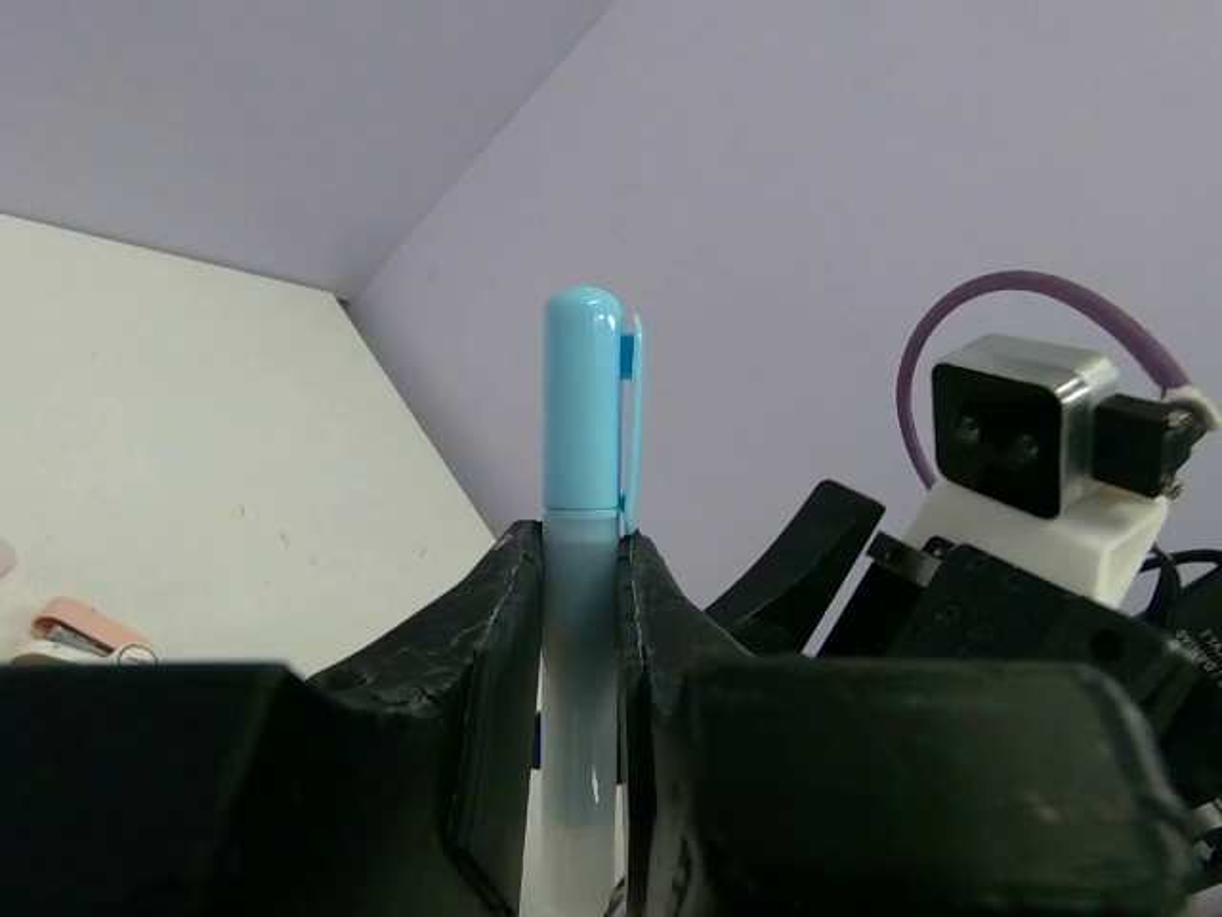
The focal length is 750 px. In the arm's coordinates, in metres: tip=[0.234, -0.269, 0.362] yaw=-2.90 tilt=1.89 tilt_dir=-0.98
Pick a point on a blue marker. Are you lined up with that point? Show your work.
Blue marker: pixel (592, 354)
Going straight down, the gripper lands at: (580, 549)
Error right in the picture ≈ -0.026 m
Error up in the picture ≈ -0.001 m
Picture right, in the arm's axes = (cos(yaw), sin(yaw)) = (cos(-2.90), sin(-2.90)) = (-0.971, -0.239)
Picture up, in the arm's axes = (-sin(yaw), cos(yaw)) = (0.239, -0.971)
Move = error right × picture right + error up × picture up = -0.026 × (-0.971, -0.239) + (-0.001) × (0.239, -0.971) = (0.025, 0.007) m
New position = tip + move = (0.234, -0.269) + (0.025, 0.007) = (0.259, -0.262) m
Length of the move = √(0.025² + 0.007²) = 0.026 m
Lined up (within 0.02 m)? 0.026 ≥ 0.02, so no
